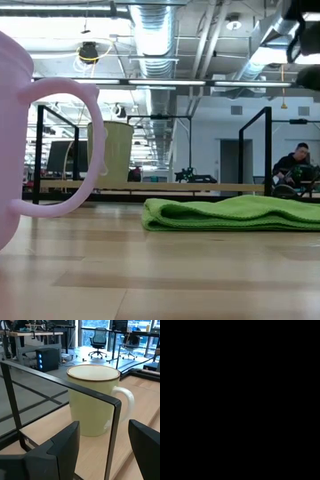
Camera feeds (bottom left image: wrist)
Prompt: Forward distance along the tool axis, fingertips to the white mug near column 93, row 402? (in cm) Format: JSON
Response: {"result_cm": 13}

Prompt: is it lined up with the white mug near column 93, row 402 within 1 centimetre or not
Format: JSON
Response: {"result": false}

